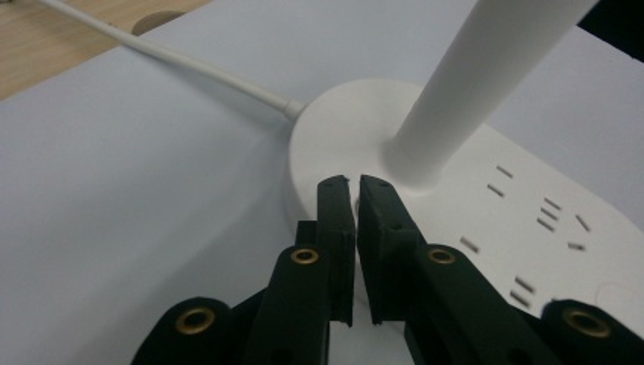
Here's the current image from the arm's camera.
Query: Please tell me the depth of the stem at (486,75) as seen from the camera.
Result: 8.6 cm.
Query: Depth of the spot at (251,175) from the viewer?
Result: 15.7 cm.
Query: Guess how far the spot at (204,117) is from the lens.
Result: 16.9 cm.
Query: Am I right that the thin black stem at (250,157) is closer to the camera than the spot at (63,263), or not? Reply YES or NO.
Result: Not in this picture.
